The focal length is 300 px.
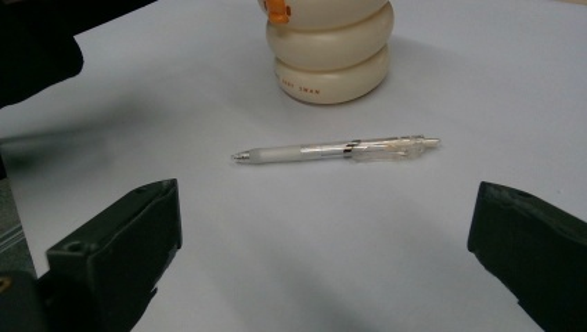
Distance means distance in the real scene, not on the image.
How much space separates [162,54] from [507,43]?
37.6 centimetres

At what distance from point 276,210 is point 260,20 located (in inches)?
11.79

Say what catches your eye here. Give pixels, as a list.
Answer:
- clear pen [335, 150]

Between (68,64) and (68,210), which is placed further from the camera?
(68,210)

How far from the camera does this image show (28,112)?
0.34 m

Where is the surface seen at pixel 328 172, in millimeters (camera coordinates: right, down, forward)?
(25, 4, 209)

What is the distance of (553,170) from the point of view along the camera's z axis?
18.0 centimetres

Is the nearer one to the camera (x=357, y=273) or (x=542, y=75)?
(x=357, y=273)

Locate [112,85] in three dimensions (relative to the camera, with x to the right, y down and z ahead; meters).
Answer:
(-0.210, -0.095, 0.349)

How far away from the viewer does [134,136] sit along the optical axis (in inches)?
10.87

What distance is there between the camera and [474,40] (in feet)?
0.93

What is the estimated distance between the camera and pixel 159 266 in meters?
0.07

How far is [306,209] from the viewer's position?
19.2 centimetres

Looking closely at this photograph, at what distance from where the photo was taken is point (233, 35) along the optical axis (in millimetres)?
379

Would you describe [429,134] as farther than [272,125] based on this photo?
No

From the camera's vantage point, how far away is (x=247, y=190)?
212 mm

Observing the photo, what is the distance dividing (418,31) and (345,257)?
0.849ft
